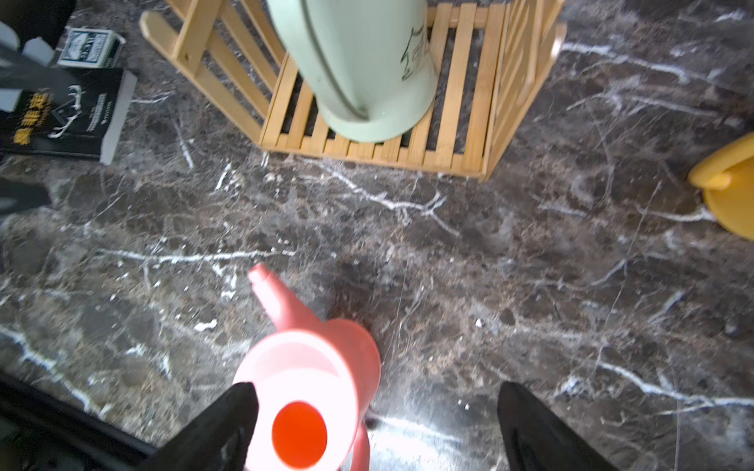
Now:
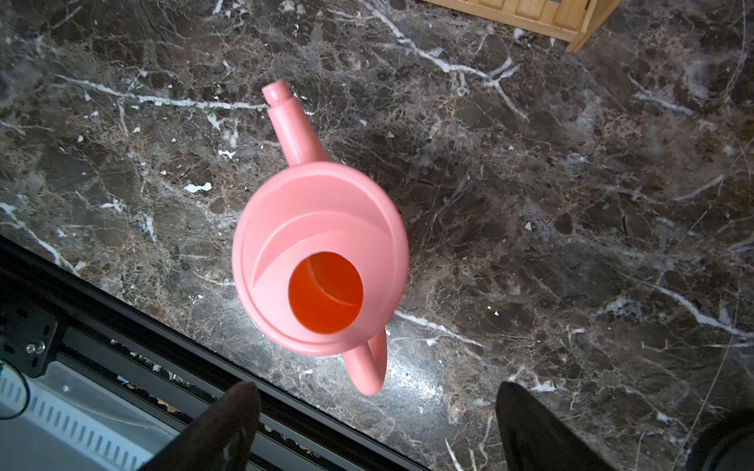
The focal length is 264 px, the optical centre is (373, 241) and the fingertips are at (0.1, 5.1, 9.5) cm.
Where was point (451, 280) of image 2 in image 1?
[422, 380]
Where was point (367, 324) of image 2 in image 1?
[332, 457]
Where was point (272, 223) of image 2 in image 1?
[260, 378]
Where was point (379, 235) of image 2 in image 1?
[338, 385]
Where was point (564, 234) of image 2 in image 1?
[510, 326]
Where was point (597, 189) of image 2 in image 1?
[528, 284]
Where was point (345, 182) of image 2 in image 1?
[311, 348]
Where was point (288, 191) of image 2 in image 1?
[271, 355]
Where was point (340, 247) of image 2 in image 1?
[310, 396]
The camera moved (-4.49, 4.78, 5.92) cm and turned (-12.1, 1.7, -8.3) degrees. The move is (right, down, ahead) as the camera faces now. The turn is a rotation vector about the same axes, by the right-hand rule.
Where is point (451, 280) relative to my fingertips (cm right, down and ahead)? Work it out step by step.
Match in image 1: (422, 380)
Lens distortion: small
Corrected for the turn = (422, 380) rotated by (12.1, -1.7, 8.3) degrees = (395, 319)
Parallax in x = 395 - 451 = -56 px
Pixels from centre = 395 - 373 = 22 px
Depth = (focal length * move right - pixels from centre * move ahead) / parallax = (264 * (-4.49) - 22 * 5.92) / (-56) = (-1185.36 - 130.24) / (-56) = -1315.6 / (-56) = 23.5 cm
Right of the camera ~ 6.9 cm
Down from the camera ~ 3.2 cm
From the fingertips = (right, down, depth) - fingertips = (6.9, 3.2, 23.5) - (0.1, 5.1, 9.5) = (6.8, -1.9, 14.0) cm
Between the fingers? no
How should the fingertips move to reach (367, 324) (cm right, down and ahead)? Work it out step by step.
Match in image 1: (332, 457)
Lens distortion: small
Corrected for the turn = (332, 457) rotated by (12.1, -1.7, 8.3) degrees = (306, 370)
Parallax in x = 306 - 367 = -61 px
Pixels from centre = 306 - 373 = -67 px
Depth = (focal length * move right - pixels from centre * move ahead) / parallax = (264 * (-4.49) - (-67) * 5.92) / (-61) = (-1185.36 - (-396.64)) / (-61) = -788.72 / (-61) = 12.9 cm
Right of the camera ~ -0.3 cm
Down from the camera ~ 3.8 cm
From the fingertips = (right, down, depth) - fingertips = (-0.3, 3.8, 12.9) - (0.1, 5.1, 9.5) = (-0.4, -1.3, 3.4) cm
Between the fingers? no
